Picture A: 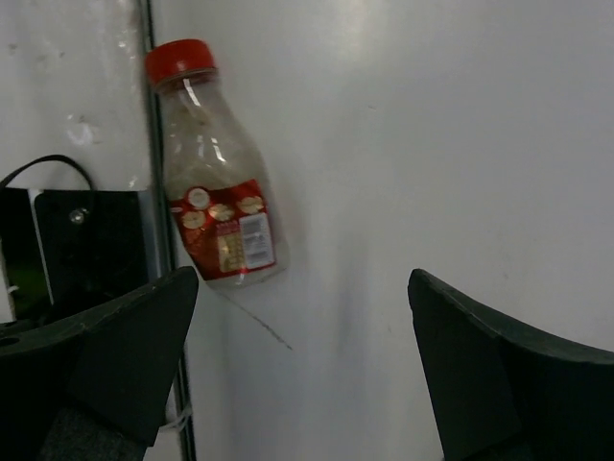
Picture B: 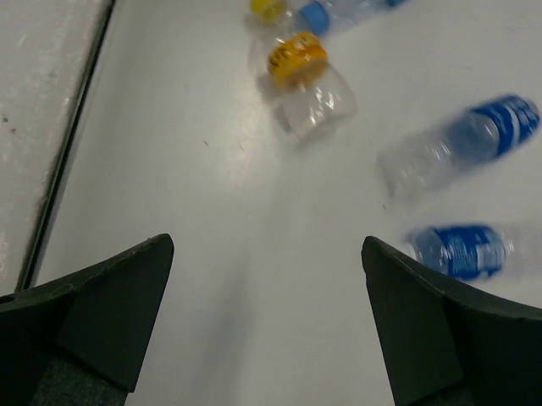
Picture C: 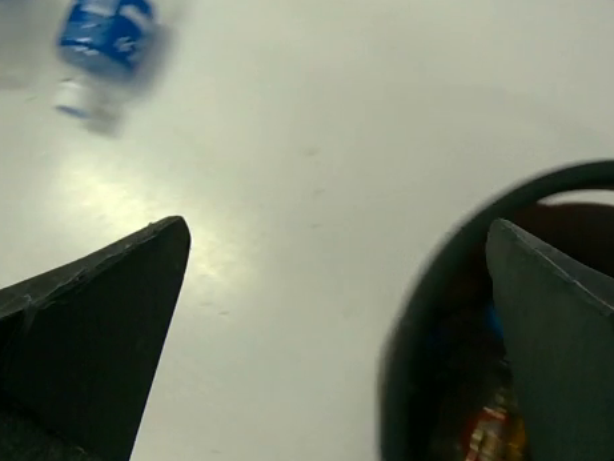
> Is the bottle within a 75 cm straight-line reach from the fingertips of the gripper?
Yes.
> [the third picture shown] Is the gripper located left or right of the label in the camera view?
Right.
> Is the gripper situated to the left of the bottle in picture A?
No.
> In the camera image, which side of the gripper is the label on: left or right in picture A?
Left.
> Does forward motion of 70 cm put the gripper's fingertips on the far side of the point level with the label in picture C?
Yes.
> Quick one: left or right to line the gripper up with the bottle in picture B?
Right.
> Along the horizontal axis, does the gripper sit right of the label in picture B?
No.
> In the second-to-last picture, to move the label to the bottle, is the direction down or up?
Up.
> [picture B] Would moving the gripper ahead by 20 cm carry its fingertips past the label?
Yes.
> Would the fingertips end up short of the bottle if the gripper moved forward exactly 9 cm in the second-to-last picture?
Yes.
